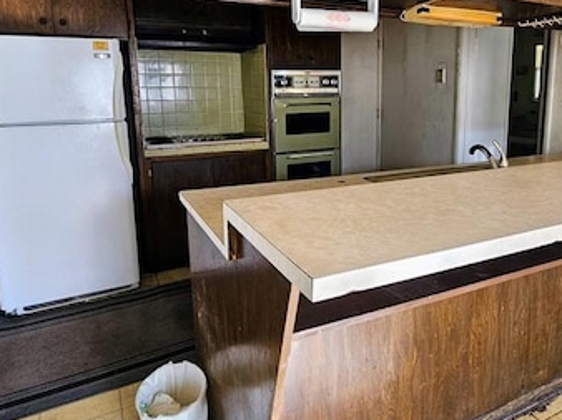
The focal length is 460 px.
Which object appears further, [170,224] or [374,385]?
[170,224]

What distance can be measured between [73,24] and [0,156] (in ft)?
2.84

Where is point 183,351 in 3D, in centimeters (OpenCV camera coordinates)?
(-46, 68, 243)

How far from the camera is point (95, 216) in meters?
2.92

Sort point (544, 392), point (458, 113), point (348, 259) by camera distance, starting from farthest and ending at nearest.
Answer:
point (458, 113) → point (544, 392) → point (348, 259)

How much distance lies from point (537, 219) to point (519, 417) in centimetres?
124

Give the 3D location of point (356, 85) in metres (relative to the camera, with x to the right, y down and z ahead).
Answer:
(0.73, -1.18, 4.15)

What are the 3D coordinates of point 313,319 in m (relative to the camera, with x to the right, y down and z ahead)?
(0.09, 0.25, 1.11)

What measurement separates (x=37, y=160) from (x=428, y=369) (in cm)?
233

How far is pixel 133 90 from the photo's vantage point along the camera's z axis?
299 cm

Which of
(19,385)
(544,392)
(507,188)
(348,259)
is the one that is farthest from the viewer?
(19,385)

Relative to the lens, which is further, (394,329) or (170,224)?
(170,224)

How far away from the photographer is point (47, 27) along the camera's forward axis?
2.76m

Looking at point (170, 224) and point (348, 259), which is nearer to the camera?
point (348, 259)

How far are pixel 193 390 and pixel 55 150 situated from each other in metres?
1.64

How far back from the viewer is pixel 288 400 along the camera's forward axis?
1.38 meters

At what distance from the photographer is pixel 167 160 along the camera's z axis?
3199 mm

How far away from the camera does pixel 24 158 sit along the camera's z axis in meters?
2.71

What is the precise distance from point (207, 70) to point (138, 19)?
2.39 ft

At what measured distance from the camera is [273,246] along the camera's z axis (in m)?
0.90

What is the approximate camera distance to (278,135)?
3534 millimetres

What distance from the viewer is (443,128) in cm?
347

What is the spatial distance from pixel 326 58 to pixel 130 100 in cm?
154
